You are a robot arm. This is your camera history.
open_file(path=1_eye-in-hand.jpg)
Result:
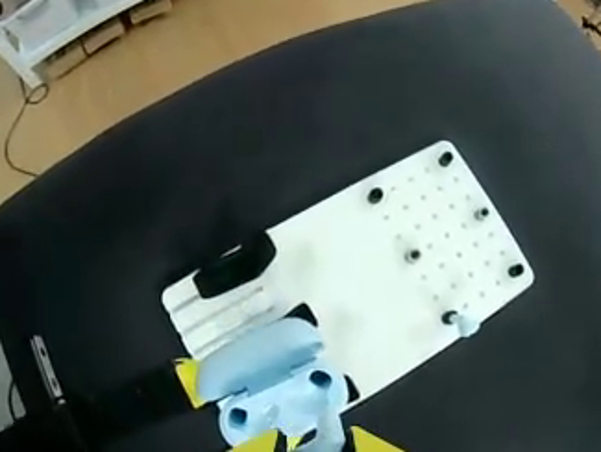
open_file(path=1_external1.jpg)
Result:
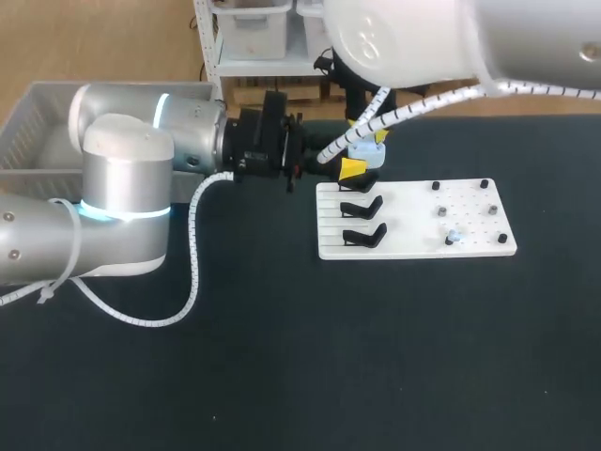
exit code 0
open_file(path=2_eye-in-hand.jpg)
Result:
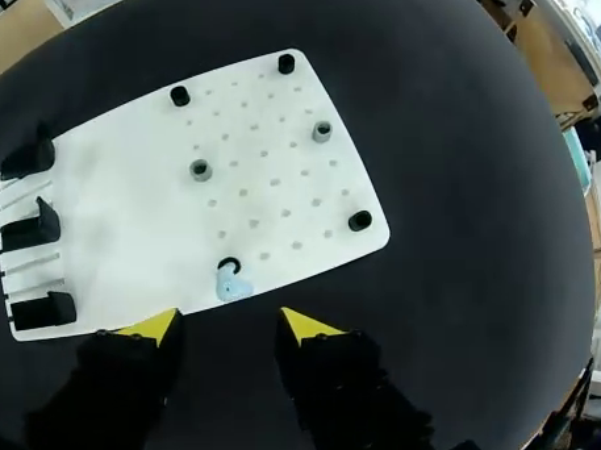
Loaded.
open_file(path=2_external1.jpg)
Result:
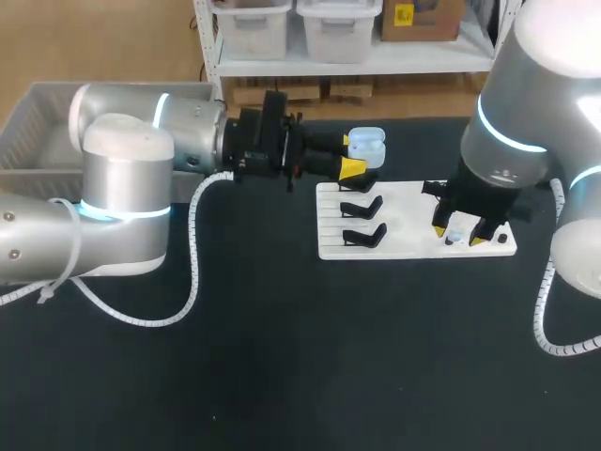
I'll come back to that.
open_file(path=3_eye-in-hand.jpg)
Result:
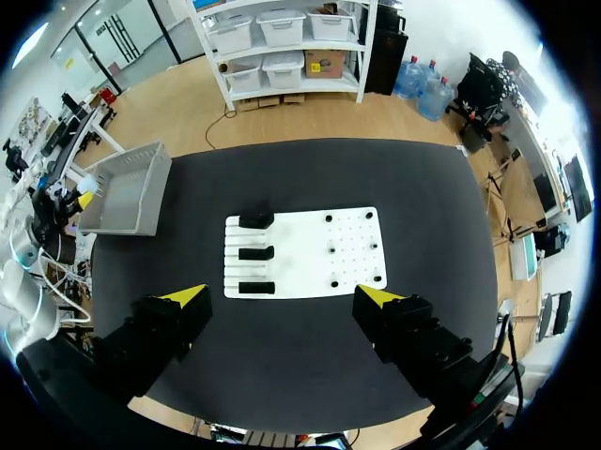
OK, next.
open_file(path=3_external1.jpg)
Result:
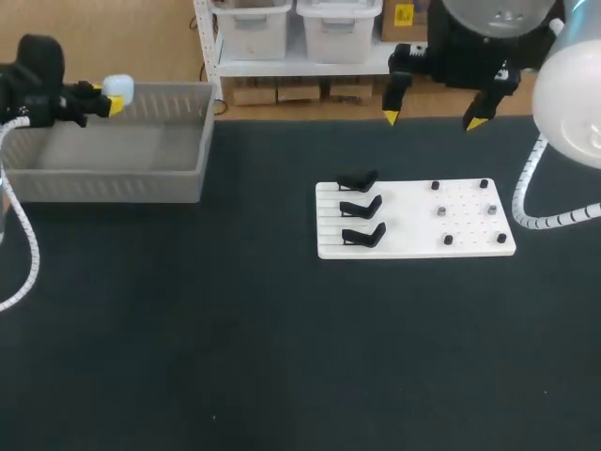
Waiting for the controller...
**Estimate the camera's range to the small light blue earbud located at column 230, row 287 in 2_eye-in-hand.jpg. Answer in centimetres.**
12.4

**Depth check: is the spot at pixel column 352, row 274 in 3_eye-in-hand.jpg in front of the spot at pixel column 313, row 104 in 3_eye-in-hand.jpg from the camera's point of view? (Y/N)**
Y

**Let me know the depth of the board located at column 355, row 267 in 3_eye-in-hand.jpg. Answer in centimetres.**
33.1

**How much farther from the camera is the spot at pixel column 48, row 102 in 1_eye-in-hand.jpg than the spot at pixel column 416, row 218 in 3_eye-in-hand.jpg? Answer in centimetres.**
93.5

